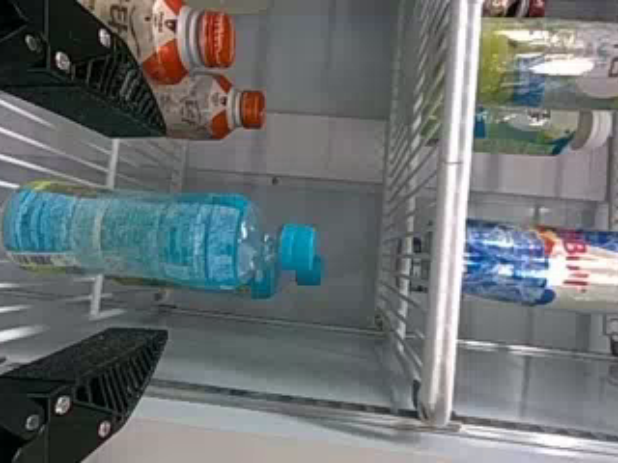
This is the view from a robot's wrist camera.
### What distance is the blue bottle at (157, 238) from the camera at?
It's 0.257 m away.

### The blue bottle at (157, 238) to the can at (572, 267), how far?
That's roughly 0.246 m.

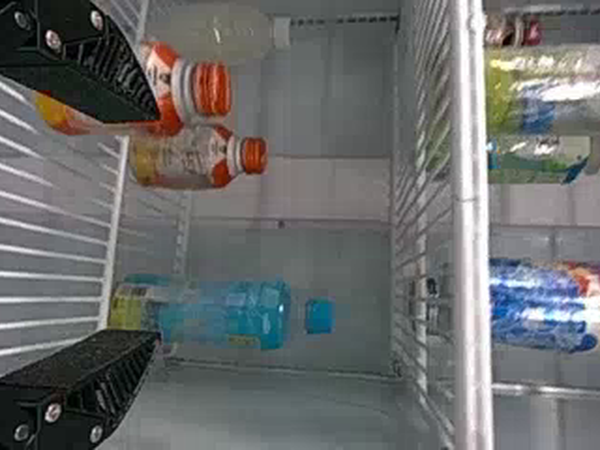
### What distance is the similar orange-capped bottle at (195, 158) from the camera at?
It's 0.387 m away.

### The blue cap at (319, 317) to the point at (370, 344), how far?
That's roughly 0.169 m.

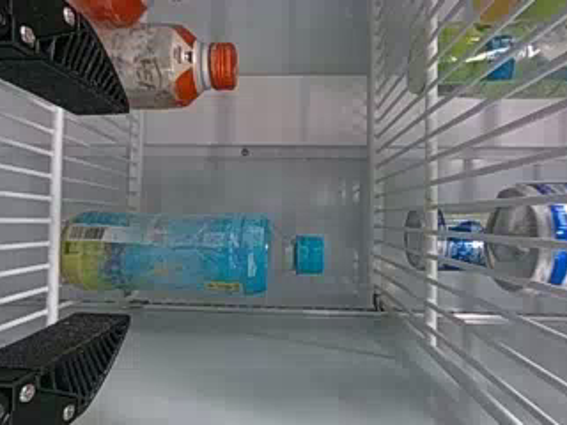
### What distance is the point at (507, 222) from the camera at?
It's 0.187 m away.

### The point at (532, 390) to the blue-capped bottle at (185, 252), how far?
That's roughly 0.244 m.

